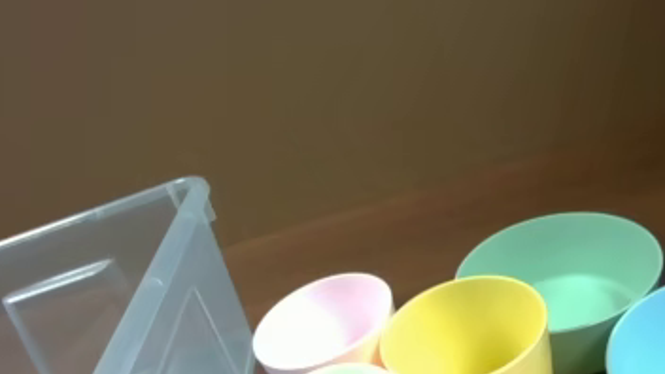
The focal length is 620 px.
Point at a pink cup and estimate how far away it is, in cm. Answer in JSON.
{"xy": [320, 329], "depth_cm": 35.4}
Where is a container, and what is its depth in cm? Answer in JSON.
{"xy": [84, 318], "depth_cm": 44.9}
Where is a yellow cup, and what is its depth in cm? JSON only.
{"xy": [465, 354], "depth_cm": 31.8}
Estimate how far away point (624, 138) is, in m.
0.58
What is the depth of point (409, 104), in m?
0.59
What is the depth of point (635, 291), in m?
0.37
